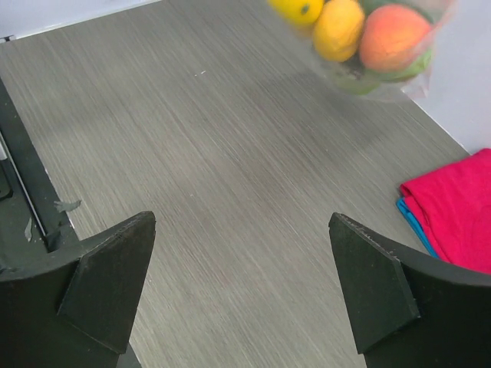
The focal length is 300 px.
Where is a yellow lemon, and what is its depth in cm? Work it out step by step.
Position in the image: (338, 28)
Endpoints: (315, 23), (360, 35)
Size in pixels = sqrt((360 - 315)^2 + (35 - 23)^2) = 47 px
True size: about 5.0 cm
Depth = focal length * true size / size in pixels = 300 * 5.0 / 47 = 31.9 cm
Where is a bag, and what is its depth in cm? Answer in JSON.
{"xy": [372, 46], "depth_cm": 30.6}
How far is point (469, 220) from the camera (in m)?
0.496
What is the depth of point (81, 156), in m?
0.489
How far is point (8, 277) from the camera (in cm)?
6.7
